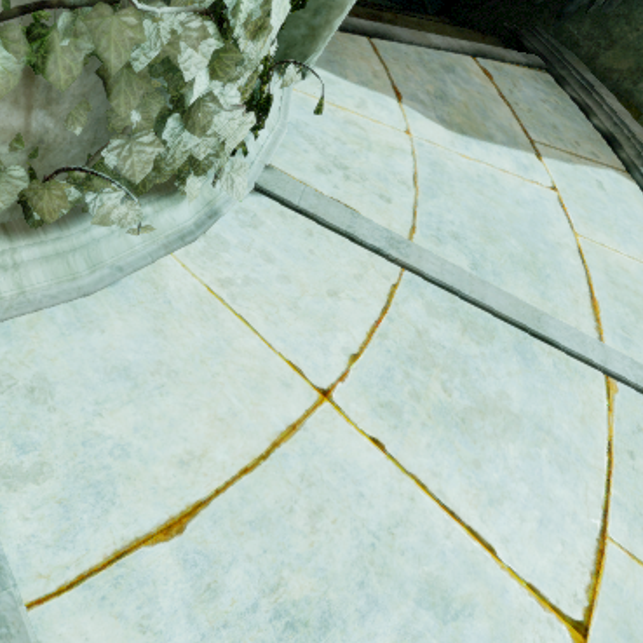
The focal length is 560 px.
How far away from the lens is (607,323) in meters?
4.04

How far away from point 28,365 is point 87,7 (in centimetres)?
123

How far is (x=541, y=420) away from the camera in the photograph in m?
3.13

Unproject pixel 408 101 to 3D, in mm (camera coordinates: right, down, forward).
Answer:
(687, -1820, 4740)

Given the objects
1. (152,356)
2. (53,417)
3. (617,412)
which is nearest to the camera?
(53,417)

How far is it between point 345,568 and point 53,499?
1093 millimetres

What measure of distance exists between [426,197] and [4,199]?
9.22 ft

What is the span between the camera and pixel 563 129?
5887 millimetres

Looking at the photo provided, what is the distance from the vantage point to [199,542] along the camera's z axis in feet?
6.28

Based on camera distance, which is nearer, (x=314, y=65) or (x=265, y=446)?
(x=265, y=446)

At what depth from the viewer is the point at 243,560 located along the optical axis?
1953mm

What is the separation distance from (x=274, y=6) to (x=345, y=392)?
1.66 metres

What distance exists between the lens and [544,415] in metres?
3.17

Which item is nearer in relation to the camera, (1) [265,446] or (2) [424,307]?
(1) [265,446]

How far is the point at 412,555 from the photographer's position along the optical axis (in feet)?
7.52

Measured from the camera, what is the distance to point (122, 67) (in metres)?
1.72

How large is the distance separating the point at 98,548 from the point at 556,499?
214 cm

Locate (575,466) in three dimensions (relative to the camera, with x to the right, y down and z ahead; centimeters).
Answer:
(127, 74, 305)

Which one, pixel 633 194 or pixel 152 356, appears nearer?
pixel 152 356

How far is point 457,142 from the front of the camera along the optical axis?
469 centimetres

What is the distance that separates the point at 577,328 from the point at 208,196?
2520 millimetres

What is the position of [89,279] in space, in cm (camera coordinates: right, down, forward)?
(-99, -18, 226)

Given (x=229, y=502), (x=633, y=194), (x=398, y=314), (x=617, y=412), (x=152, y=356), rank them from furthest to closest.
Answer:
(x=633, y=194), (x=617, y=412), (x=398, y=314), (x=152, y=356), (x=229, y=502)
